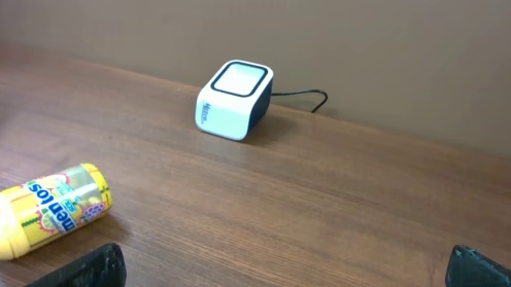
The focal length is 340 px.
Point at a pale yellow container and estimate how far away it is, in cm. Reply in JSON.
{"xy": [38, 210], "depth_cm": 27.6}
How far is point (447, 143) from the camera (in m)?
0.594
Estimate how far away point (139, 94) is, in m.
0.621
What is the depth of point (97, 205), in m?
0.312
